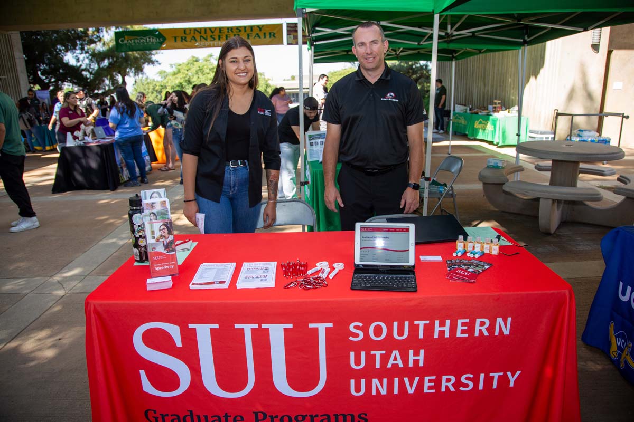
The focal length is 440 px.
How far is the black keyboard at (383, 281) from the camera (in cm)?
171.3
